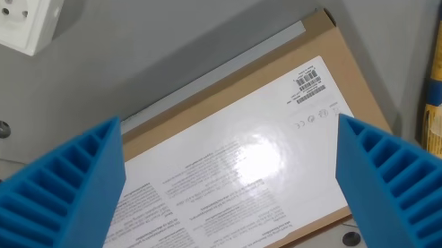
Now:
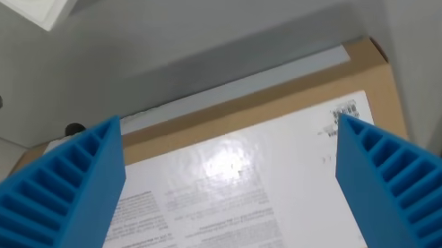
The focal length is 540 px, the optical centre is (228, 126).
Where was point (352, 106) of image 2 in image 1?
[313, 72]
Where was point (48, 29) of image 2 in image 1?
[32, 54]
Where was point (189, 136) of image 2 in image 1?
[173, 126]
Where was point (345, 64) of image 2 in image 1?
[301, 35]
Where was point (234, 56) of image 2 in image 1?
[205, 49]
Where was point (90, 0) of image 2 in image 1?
[67, 23]
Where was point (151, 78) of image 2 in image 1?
[135, 82]
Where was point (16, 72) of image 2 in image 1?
[17, 100]
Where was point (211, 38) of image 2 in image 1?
[180, 36]
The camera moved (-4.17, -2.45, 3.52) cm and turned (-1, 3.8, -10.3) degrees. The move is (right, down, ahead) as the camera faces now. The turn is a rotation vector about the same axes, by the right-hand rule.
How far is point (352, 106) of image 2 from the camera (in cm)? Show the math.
Same point in image 1: (313, 72)
Lens distortion: small
Corrected for the turn = (313, 72) rotated by (1, -3.8, 10.3) degrees = (286, 76)
Disparity in x = 286 - 352 = -66 px
Pixels from centre = 286 - 228 = 58 px
Depth = (focal length · move right - pixels from centre · move ahead) / disparity = (540 · (-4.17) - 58 · 3.52) / (-66) = (-2251.8 - 204.16) / (-66) = -2455.96 / (-66) = 37.2 cm
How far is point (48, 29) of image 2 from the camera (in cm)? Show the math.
Same point in image 1: (32, 54)
Lens distortion: small
Corrected for the turn = (32, 54) rotated by (1, -3.8, 10.3) degrees = (7, 4)
Disparity in x = 7 - 48 = -41 px
Pixels from centre = 7 - 228 = -221 px
Depth = (focal length · move right - pixels from centre · move ahead) / disparity = (540 · (-4.17) - (-221) · 3.52) / (-41) = (-2251.8 - (-777.92)) / (-41) = -1473.88 / (-41) = 35.9 cm
